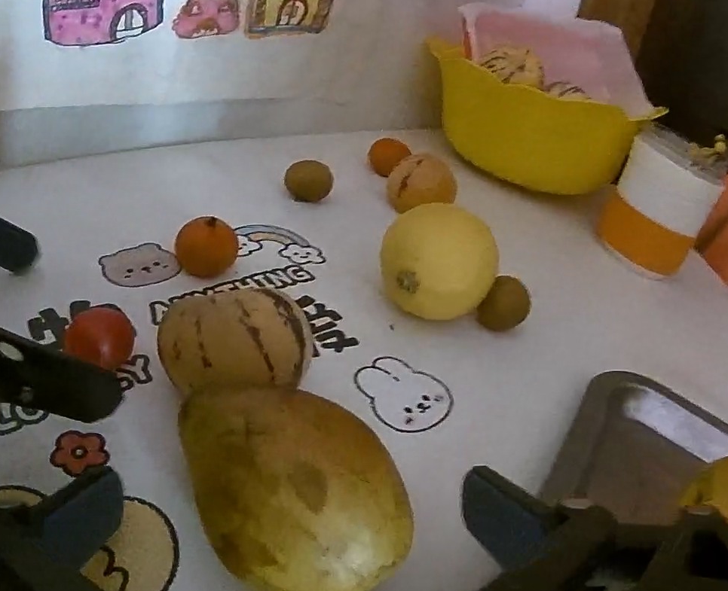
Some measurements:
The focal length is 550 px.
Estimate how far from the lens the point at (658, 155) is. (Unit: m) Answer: 0.370 meters
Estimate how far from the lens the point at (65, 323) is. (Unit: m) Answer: 0.201 meters
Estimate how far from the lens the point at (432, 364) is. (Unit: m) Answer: 0.245 meters
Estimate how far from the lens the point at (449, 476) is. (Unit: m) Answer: 0.194 meters
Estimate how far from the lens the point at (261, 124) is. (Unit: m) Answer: 0.413 meters
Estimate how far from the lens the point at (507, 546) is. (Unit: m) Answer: 0.105 meters
